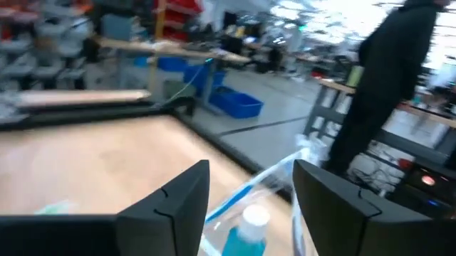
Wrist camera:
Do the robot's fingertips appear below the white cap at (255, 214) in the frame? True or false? false
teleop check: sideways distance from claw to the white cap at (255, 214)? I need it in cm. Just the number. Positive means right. 1.2
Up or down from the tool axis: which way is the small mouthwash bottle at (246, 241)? down
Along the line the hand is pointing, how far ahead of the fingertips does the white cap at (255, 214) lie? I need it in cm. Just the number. 6.9
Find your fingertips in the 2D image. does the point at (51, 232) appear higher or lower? lower
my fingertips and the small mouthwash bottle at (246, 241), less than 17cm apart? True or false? true
